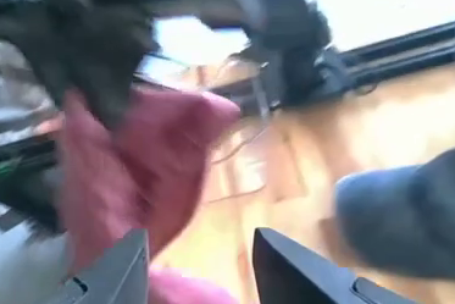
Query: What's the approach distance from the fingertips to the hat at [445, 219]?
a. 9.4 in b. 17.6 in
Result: a
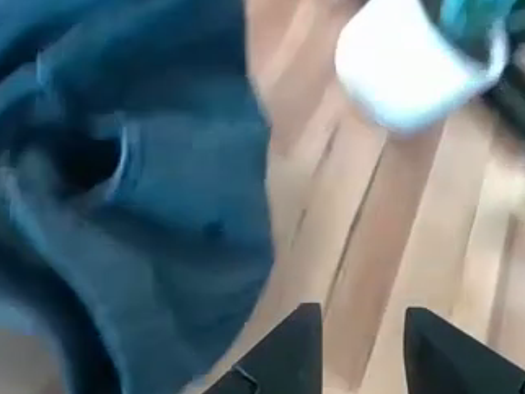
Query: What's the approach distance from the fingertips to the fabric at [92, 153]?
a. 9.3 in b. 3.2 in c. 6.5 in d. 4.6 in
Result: d
